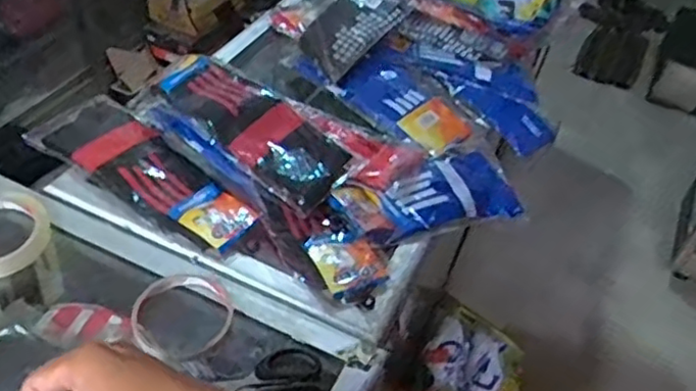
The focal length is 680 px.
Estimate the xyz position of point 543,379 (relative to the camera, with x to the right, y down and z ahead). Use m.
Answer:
(0.610, 0.575, 2.137)

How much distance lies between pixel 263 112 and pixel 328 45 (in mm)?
198

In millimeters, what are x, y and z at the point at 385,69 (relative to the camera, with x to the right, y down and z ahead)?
(47, -160, 865)

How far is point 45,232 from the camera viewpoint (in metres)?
0.62

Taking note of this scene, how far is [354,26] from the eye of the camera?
865mm

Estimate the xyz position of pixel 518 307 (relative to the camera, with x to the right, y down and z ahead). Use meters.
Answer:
(0.516, 0.340, 2.064)

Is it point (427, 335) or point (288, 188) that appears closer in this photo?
point (288, 188)

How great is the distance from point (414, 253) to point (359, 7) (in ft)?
1.18

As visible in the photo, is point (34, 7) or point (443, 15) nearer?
point (443, 15)

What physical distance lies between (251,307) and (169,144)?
0.24 metres

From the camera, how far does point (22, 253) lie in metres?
0.60

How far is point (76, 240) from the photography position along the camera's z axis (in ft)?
2.05

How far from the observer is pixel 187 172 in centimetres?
72.0

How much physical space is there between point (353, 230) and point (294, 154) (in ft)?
0.33

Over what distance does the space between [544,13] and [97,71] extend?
185.2 cm

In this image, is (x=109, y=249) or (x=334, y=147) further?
(x=334, y=147)

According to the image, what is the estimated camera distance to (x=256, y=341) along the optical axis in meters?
0.57

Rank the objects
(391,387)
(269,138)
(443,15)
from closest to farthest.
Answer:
(269,138), (443,15), (391,387)

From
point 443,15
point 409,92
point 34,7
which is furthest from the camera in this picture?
point 34,7

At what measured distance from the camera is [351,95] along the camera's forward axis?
0.85m

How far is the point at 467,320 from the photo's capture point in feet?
5.56

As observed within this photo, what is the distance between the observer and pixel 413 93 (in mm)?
848

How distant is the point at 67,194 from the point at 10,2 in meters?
1.65
